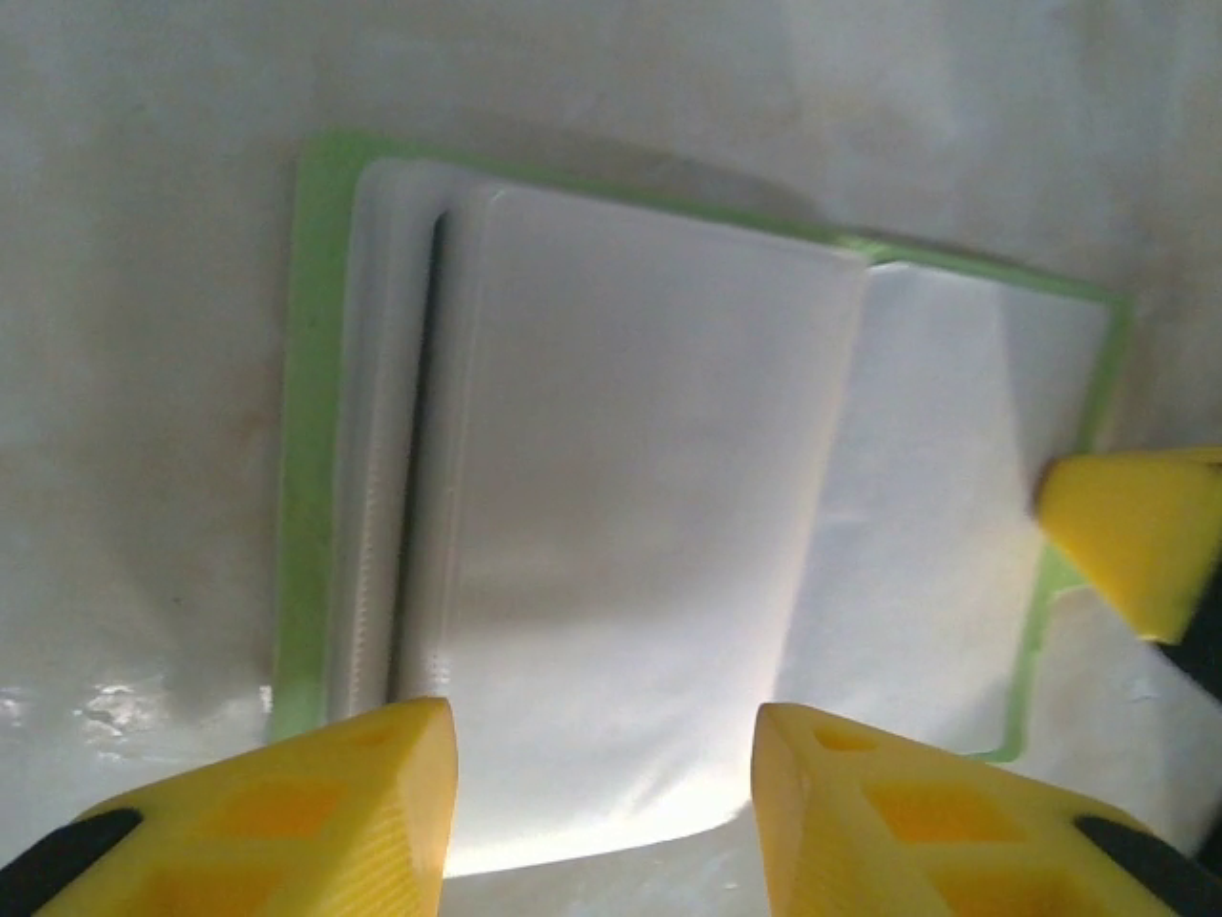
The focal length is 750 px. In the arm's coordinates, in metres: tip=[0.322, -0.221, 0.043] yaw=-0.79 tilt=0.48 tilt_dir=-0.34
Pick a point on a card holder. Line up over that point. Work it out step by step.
Card holder: at (631, 518)
Going straight down, the gripper lands at: (559, 680)
Error right in the image ≈ 0.010 m
Error up in the image ≈ 0.023 m
Image right, in the arm's axes = (cos(yaw), sin(yaw)) = (cos(-0.79), sin(-0.79)) = (0.704, -0.710)
Image up, in the arm's axes = (-sin(yaw), cos(yaw)) = (0.710, 0.704)
Move = error right · image right + error up · image up = 0.010 · (0.704, -0.710) + 0.023 · (0.710, 0.704) = (0.023, 0.009) m
Goal = tip + move = (0.322, -0.221) + (0.023, 0.009) = (0.345, -0.212) m
Length of the move = √(0.023² + 0.009²) = 0.025 m
Lined up before the move (within 0.02 m)? 0.025 ≥ 0.02, so no
